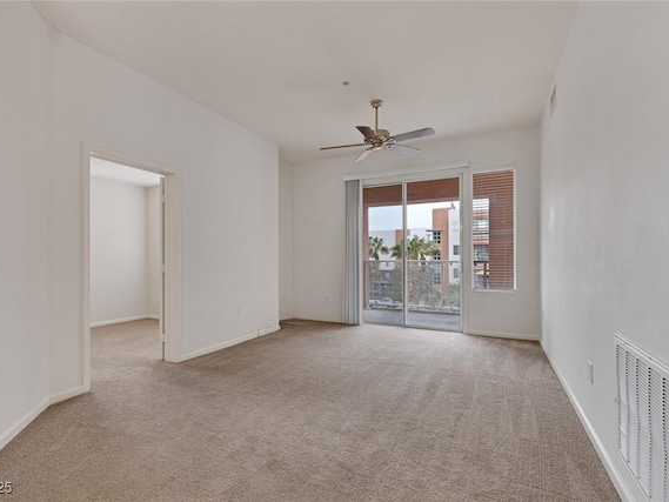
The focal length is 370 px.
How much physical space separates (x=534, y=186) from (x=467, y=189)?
87cm

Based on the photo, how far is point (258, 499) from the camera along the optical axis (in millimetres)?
1775

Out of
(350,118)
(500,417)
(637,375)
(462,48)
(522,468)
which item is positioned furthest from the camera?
(350,118)

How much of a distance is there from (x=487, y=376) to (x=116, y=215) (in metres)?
6.53

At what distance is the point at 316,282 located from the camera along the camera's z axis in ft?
22.3

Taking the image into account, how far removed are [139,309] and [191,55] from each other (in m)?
5.36

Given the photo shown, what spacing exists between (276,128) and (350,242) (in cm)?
227

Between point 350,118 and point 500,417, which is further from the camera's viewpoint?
point 350,118

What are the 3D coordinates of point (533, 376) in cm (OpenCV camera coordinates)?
(189, 120, 362)

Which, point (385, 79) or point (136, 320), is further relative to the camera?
point (136, 320)

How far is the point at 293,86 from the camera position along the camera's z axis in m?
3.85

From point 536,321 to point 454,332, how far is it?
1099 mm

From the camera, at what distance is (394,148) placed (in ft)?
14.4

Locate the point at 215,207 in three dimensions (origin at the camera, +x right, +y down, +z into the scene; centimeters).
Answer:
(-148, -54, 458)

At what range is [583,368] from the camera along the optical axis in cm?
260

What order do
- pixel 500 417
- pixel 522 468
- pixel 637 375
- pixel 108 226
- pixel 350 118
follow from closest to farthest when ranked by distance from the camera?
pixel 637 375
pixel 522 468
pixel 500 417
pixel 350 118
pixel 108 226

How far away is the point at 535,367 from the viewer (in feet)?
12.9

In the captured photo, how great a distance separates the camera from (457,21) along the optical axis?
2.83 m

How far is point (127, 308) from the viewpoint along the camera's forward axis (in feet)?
22.3

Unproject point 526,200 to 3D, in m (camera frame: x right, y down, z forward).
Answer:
(2.65, -0.70, 5.27)

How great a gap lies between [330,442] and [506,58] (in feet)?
11.3

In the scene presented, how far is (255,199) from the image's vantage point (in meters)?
5.37

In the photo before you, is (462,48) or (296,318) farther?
(296,318)
